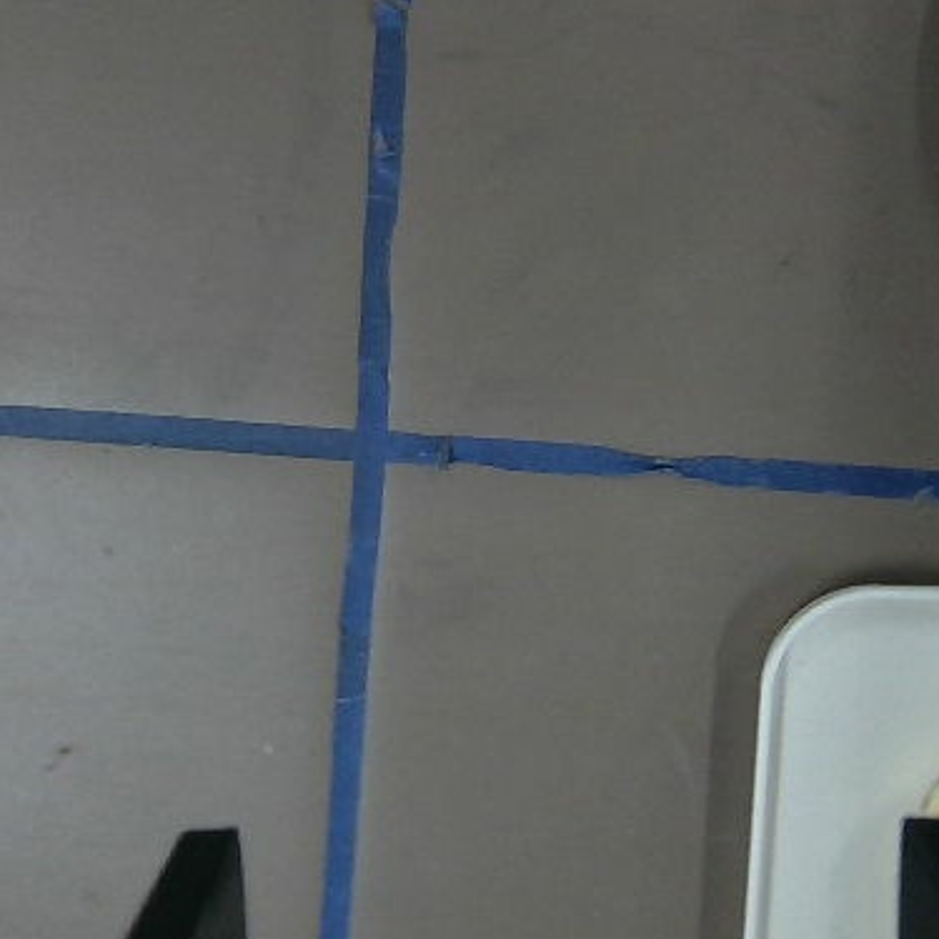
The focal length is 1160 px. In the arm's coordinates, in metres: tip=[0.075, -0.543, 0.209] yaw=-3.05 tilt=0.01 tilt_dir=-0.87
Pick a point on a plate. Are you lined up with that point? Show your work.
Plate: at (892, 684)
Where the gripper would land: (522, 549)
Offset right in the image ≈ 0.119 m
Offset up in the image ≈ -0.047 m
Image right, in the arm's axes = (cos(yaw), sin(yaw)) = (cos(-3.05), sin(-3.05)) = (-0.996, -0.091)
Image up, in the arm's axes = (-sin(yaw), cos(yaw)) = (0.091, -0.996)
Move = offset right · image right + offset up · image up = 0.119 · (-0.996, -0.091) + (-0.047) · (0.091, -0.996) = (-0.123, 0.036) m
Goal = tip + move = (0.075, -0.543) + (-0.123, 0.036) = (-0.048, -0.507) m
Distance to move = √((-0.123)² + 0.036²) = 0.128 m
Lined up (within 0.02 m)? 0.128 ≥ 0.02, so no
